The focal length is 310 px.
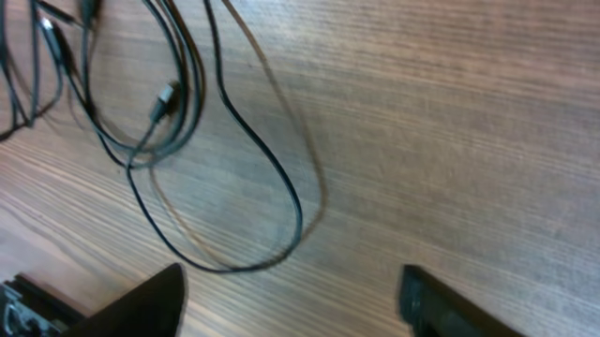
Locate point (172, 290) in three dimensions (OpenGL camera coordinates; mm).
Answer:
(-34, -34, -83)

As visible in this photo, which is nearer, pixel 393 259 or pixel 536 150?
pixel 536 150

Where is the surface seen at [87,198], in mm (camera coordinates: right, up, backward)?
(-204, -31, -294)

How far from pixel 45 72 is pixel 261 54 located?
0.21m

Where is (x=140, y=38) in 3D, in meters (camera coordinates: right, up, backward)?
(-0.104, 0.086, -0.200)

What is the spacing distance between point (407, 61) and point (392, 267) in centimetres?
11.5

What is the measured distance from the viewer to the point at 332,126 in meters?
0.17

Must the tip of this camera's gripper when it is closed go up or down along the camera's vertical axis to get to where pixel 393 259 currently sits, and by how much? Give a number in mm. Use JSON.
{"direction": "down", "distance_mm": 19}

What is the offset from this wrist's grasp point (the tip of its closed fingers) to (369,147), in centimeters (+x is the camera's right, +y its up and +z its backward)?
(3.8, 4.5, -6.5)

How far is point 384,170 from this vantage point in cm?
16.1

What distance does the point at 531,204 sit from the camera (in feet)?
0.45

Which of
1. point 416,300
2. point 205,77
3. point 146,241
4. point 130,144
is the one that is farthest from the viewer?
point 146,241

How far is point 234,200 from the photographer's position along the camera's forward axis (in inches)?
8.38

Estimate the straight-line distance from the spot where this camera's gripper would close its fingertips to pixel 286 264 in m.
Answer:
0.12

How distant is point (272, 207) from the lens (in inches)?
7.89

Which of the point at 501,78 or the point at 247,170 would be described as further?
the point at 247,170

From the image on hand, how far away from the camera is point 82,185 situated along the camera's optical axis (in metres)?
0.29

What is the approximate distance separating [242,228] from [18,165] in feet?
0.95

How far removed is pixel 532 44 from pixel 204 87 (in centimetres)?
16.8

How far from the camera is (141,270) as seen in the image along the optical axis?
0.972 feet

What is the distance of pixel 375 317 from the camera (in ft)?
0.64

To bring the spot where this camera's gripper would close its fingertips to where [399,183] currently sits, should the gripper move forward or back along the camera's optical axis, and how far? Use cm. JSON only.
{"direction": "forward", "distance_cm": 6.5}

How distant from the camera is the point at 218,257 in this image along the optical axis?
0.788 feet

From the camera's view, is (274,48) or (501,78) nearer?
(501,78)

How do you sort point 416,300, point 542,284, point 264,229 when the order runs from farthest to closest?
point 264,229 > point 542,284 > point 416,300

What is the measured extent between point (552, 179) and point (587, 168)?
12mm

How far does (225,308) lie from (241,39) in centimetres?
21.5
